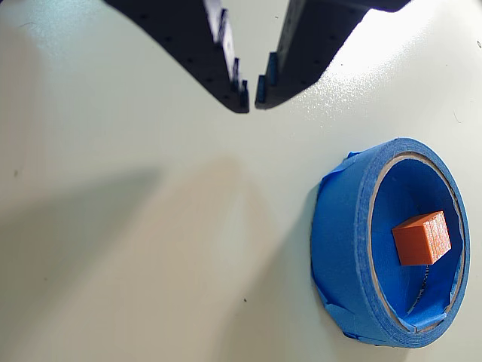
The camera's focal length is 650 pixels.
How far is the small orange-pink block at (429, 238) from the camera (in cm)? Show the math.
True size: about 1.5 cm
Edge pixels: (396, 246), (448, 234)
Apparent size = sqrt((448 - 396)^2 + (246 - 234)^2) = 53 px
Depth = focal length * true size / apparent size = 650 * 1.5 / 53 = 18.4 cm
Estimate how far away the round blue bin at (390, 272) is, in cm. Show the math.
True size: about 5.5 cm
Edge pixels: (390, 140), (390, 346)
Apparent size = 346 - 140 = 206 px
Depth = focal length * true size / apparent size = 650 * 5.5 / 206 = 17.4 cm
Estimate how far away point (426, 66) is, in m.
0.206
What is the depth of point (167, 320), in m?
0.140
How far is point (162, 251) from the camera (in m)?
0.140
